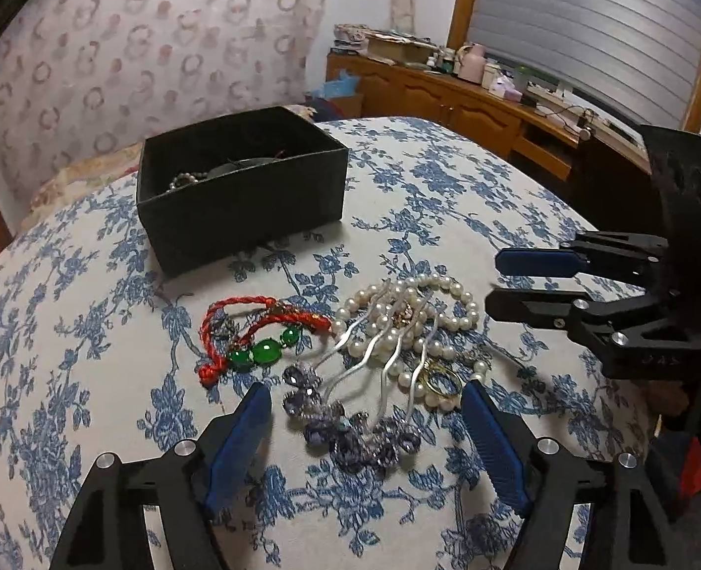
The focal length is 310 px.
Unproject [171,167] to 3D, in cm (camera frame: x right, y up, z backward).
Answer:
(-15.8, 10.6, -22.1)

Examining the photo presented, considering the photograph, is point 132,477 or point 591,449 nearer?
point 132,477

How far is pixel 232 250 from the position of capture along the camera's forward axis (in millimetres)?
182

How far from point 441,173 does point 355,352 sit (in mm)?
233

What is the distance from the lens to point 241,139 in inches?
9.56

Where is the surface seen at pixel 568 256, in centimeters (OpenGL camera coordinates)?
(13.0, 1.9, -14.9)

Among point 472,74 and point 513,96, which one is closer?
point 513,96

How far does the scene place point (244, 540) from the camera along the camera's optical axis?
8.2 centimetres

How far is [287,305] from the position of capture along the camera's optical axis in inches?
6.22

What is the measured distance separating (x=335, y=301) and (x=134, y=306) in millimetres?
124

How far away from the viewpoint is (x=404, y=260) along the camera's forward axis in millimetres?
195

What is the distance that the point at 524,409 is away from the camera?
0.129m

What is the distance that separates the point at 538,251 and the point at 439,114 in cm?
147.5

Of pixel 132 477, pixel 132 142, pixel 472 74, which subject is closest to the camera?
pixel 132 477

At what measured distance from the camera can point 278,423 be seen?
11.9 centimetres

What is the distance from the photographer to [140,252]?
181mm

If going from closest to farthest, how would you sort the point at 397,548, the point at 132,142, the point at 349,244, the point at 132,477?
1. the point at 132,477
2. the point at 397,548
3. the point at 349,244
4. the point at 132,142

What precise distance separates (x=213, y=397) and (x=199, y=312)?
52 mm

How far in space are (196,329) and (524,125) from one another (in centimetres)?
138.0

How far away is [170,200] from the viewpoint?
0.440ft

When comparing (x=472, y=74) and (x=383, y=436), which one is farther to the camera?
(x=472, y=74)

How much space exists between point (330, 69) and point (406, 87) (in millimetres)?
770

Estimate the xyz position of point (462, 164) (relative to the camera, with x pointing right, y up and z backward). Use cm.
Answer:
(12.9, 14.3, -32.2)
